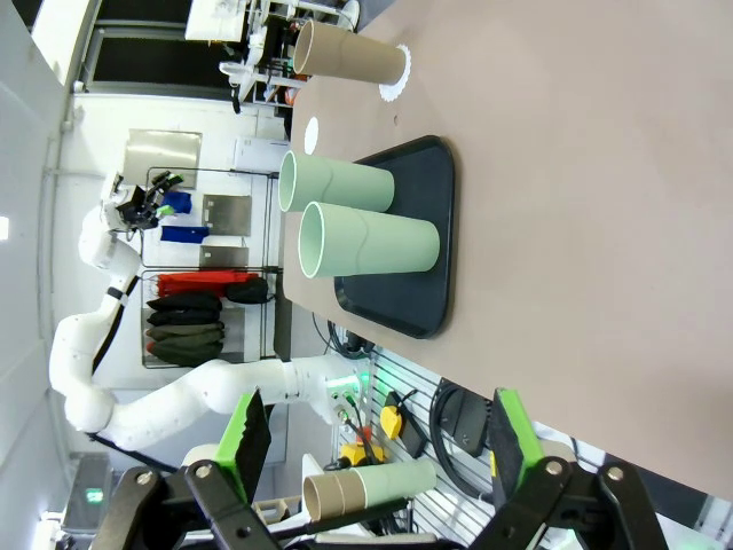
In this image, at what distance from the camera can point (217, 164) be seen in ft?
13.086

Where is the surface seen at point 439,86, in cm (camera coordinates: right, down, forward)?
(9.4, -26.9, 50.5)

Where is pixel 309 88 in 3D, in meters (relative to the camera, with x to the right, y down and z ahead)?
(-0.154, -0.515, 0.983)

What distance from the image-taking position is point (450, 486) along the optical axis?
0.708 m

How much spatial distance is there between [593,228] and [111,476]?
198.93 inches

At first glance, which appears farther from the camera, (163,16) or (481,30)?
(163,16)

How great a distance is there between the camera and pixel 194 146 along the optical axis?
3870 mm

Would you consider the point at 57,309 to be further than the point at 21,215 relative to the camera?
Yes

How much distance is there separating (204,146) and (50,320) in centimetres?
246.7

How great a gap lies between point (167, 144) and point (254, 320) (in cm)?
209.5

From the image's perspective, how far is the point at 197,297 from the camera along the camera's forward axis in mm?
3919

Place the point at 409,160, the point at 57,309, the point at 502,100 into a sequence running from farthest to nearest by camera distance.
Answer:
the point at 57,309 > the point at 409,160 > the point at 502,100

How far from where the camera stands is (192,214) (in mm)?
3934

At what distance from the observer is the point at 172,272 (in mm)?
3882

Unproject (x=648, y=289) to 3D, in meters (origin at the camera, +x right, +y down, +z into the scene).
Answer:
(0.215, 0.002, 0.268)

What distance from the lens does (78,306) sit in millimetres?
3543

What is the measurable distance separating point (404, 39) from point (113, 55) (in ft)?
15.024

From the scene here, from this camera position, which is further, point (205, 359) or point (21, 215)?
point (205, 359)

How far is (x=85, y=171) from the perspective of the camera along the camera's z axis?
11.246ft

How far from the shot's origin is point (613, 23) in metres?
0.268

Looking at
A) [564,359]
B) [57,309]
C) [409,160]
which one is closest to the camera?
[564,359]

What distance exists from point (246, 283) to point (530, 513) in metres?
4.175

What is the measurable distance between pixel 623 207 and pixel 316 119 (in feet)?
2.604
